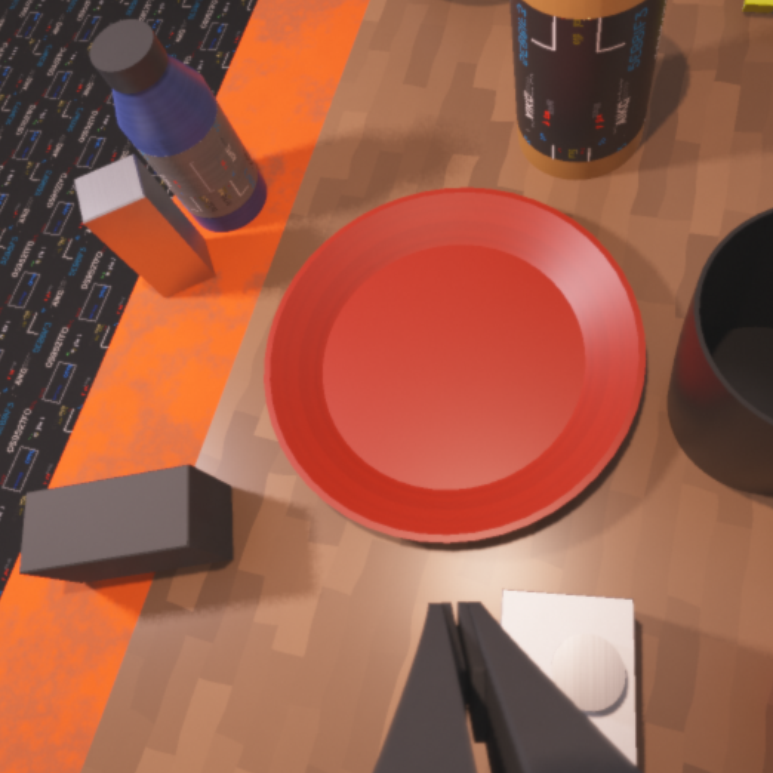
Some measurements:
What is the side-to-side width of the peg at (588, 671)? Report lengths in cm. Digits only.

2

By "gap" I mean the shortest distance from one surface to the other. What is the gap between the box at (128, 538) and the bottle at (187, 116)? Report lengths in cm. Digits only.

15

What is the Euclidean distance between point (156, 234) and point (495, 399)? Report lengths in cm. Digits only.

19

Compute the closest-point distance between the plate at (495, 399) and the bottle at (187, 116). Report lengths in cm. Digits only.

6

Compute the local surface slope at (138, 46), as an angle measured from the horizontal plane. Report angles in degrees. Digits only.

0

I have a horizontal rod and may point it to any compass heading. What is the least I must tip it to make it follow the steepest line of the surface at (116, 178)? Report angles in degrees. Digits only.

0

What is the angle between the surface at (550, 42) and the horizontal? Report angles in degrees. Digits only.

90

